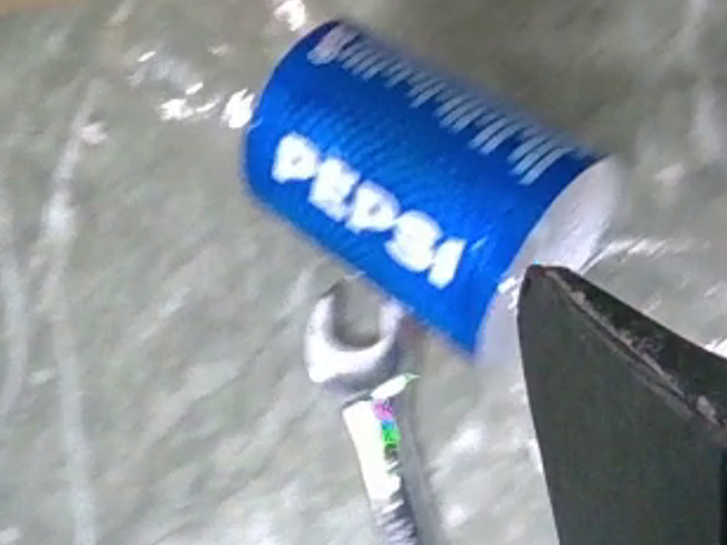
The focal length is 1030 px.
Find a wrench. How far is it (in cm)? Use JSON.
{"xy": [362, 376], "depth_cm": 28.8}
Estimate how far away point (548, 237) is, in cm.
22.9
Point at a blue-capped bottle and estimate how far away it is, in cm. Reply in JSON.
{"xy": [404, 166], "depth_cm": 23.4}
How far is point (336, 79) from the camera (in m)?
0.25
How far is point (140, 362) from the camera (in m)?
0.33
